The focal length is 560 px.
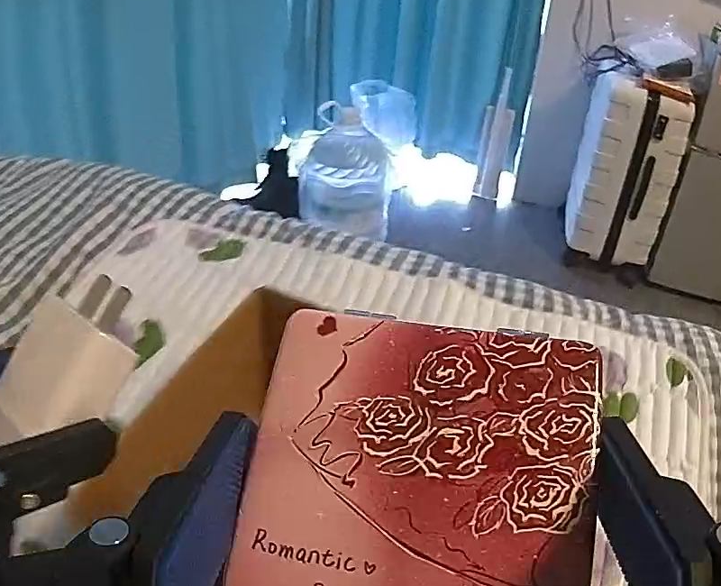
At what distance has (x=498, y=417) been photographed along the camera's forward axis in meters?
0.10

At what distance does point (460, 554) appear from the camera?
3.70 inches

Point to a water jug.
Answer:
(343,192)

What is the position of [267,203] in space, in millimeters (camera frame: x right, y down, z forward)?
(-325, -307, 1894)

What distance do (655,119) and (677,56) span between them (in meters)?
0.20

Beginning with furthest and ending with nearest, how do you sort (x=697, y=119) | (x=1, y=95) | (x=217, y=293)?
(x=697, y=119) → (x=1, y=95) → (x=217, y=293)

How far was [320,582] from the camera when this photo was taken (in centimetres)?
9.5

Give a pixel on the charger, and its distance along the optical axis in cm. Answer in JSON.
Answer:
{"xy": [64, 372], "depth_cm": 14.7}

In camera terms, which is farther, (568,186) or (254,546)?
(568,186)

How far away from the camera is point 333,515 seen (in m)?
0.10

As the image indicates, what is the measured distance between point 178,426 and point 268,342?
8.8 centimetres

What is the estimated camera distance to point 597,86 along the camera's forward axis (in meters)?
1.55

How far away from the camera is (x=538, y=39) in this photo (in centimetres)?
176.8

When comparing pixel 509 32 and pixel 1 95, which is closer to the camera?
pixel 1 95

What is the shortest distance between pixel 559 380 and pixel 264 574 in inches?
2.78

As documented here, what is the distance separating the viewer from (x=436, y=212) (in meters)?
2.06

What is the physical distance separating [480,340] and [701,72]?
1.62 metres

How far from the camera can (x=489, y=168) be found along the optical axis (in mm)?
2094

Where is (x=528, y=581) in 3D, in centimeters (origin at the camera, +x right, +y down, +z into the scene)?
(3.0, 5.4, 8.9)
